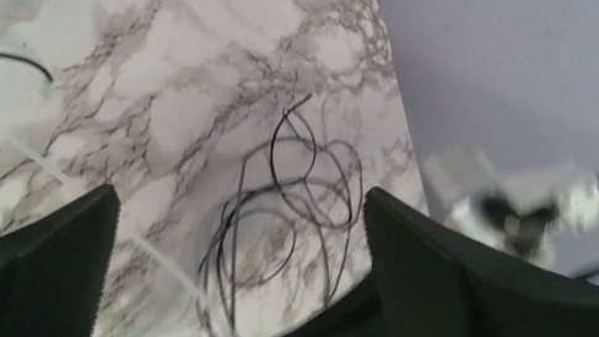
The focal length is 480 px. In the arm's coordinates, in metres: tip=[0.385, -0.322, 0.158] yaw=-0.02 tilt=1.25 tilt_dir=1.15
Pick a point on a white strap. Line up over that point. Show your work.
White strap: pixel (166, 262)
Spot straight below the gripper: (8, 204)
Error right in the image ≈ 0.106 m
Error up in the image ≈ -0.034 m
Image right, in the arm's axes = (cos(yaw), sin(yaw)) = (cos(-0.02), sin(-0.02)) = (1.000, -0.020)
Image up, in the arm's axes = (-sin(yaw), cos(yaw)) = (0.020, 1.000)
Move = error right · image right + error up · image up = 0.106 · (1.000, -0.020) + (-0.034) · (0.020, 1.000) = (0.105, -0.036) m
New position = tip + move = (0.385, -0.322) + (0.105, -0.036) = (0.490, -0.358) m
Length of the move = √(0.105² + (-0.036)²) = 0.111 m
Lined up already (within 0.02 m)? 0.111 ≥ 0.02, so no
